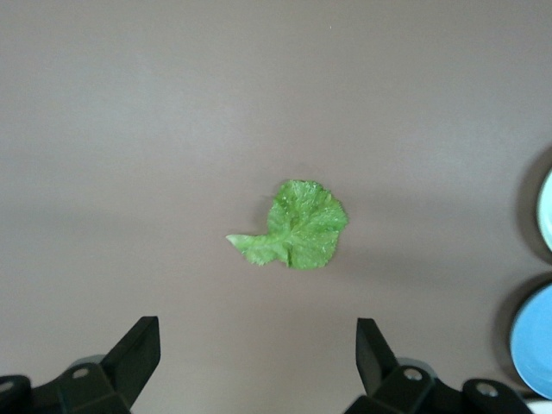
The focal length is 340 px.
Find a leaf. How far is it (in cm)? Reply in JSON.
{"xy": [297, 226], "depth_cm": 47.9}
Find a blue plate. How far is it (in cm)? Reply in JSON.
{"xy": [530, 341], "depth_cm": 49.3}
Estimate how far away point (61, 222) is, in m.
0.495
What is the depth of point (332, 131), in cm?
46.2
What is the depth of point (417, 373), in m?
0.104
